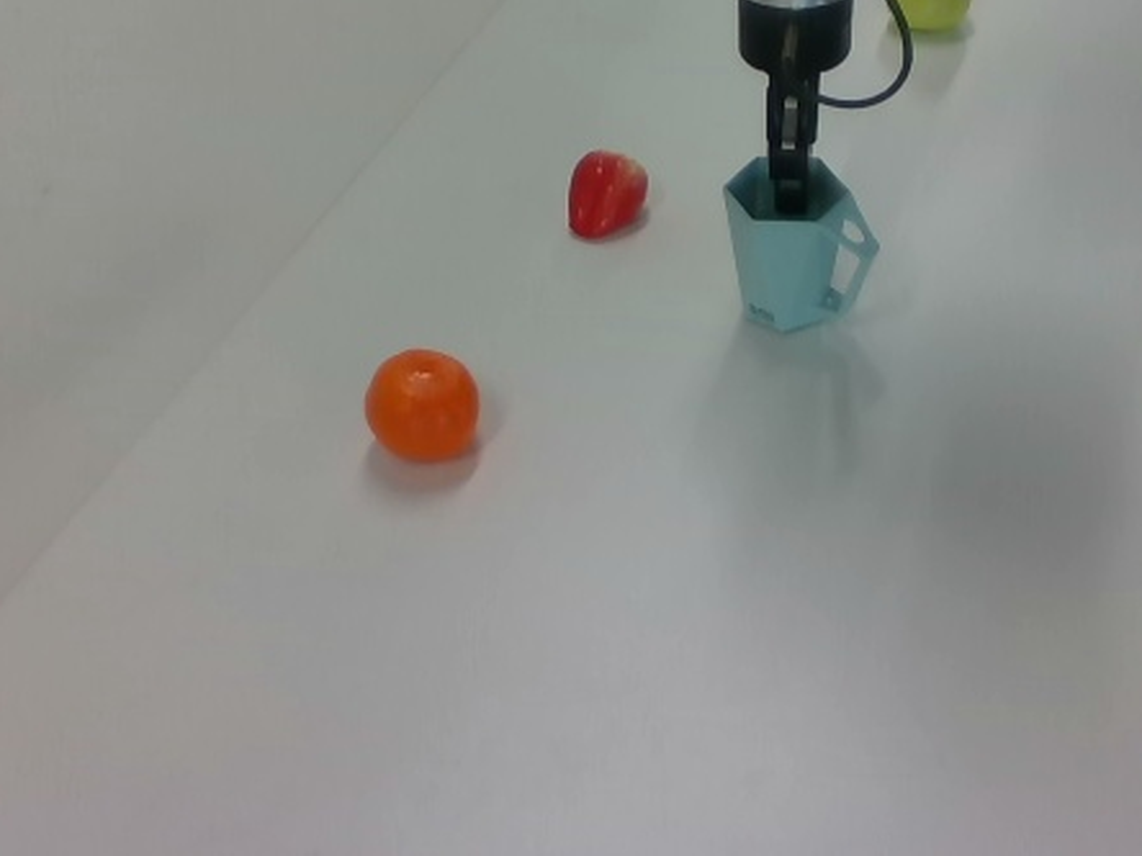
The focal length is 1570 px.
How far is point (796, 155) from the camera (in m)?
1.022
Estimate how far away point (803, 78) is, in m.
1.017
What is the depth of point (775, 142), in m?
1.023
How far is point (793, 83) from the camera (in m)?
1.019
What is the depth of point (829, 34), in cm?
100.3
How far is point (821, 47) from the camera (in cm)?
100.5
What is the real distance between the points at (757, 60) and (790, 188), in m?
0.115
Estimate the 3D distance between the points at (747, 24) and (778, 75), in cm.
3.9
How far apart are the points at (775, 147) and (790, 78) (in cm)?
4.6
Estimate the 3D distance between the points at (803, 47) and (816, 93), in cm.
5.1
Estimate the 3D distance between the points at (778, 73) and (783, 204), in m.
0.120
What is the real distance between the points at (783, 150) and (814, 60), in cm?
6.1
